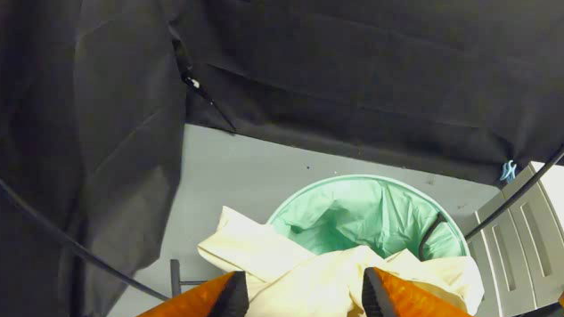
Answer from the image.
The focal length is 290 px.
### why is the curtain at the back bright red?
it isn't red, the curtain at the back is black or very dark grey.

### Please report the distance between the lens and the hamper @ (521,247). A rough figure will do. Answer in a sentence.
Along the camera's viewing axis, the hamper @ (521,247) is 50 centimeters out.

### distance camera the green liner @ (361,220)
A rough figure will do. Answer in a sentence.
The green liner @ (361,220) has a depth from the camera of 69 centimeters.

### Using depth, how far is the hamper @ (521,247) from the green liner @ (361,220)? A rough figure will do. Answer in a sentence.
Going straight from the hamper @ (521,247) to the green liner @ (361,220) covers 45 centimeters.

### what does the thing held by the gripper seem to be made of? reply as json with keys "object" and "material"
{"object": "pale cream sheet", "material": "fabric"}

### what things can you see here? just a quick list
gripper fingers, pale cloth, lined round bin, dark curtain, cables, slatted panel

